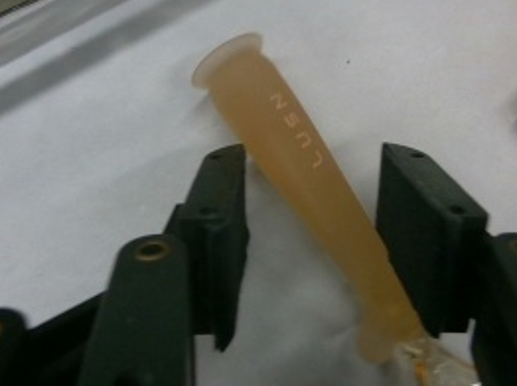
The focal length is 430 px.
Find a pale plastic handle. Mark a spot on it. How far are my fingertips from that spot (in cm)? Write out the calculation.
Where the fingertips would meet: at (314, 178), depth ≈ 11.4 cm
Pale plastic handle: at (253, 97), depth ≈ 9.4 cm
Forward = object depth - fingertip depth = 9.4 - 11.4 = -2.0 cm
Right of the fingertips ≈ -1.5 cm
Down from the fingertips ≈ -1.9 cm
Distance = sqrt(forward^2 + right^2 + down^2) = sqrt((-2.0)^2 + (-1.5)^2 + (-1.9)^2) = 3.1 cm
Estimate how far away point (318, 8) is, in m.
0.123
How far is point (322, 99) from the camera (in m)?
0.117
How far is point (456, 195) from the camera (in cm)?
7.5
